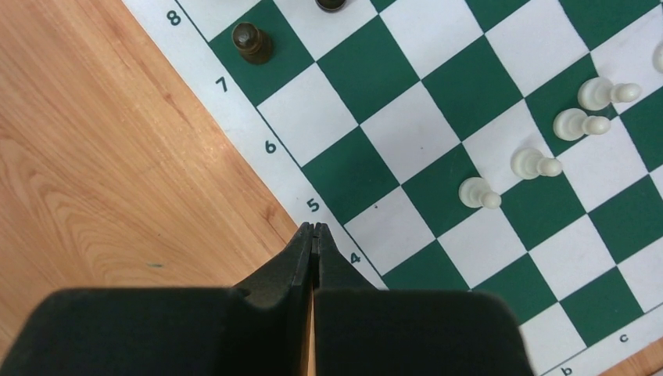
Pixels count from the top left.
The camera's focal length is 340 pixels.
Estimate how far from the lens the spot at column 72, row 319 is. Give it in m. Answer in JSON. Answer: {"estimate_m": 0.031}
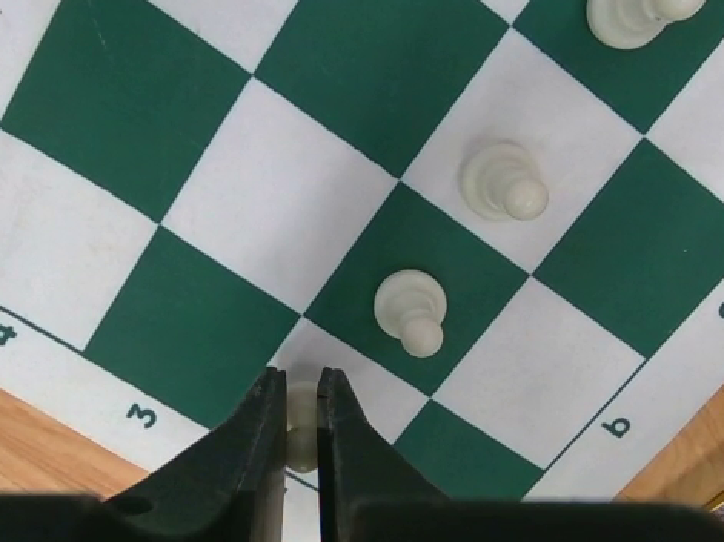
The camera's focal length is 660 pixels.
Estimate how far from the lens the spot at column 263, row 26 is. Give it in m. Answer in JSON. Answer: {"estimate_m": 0.130}
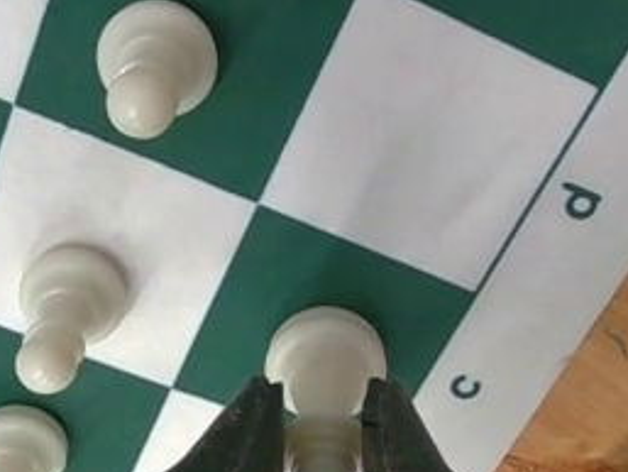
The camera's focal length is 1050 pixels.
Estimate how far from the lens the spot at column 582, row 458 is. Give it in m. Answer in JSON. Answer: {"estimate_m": 0.182}
